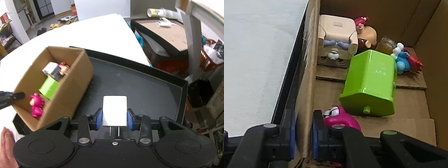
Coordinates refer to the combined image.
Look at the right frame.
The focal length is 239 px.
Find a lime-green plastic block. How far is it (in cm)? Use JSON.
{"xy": [371, 81], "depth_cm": 20.8}
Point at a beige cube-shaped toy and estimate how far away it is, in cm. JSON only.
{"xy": [337, 39], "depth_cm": 24.0}
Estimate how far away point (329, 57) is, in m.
0.26
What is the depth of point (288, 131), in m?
0.11
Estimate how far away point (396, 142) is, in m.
0.08
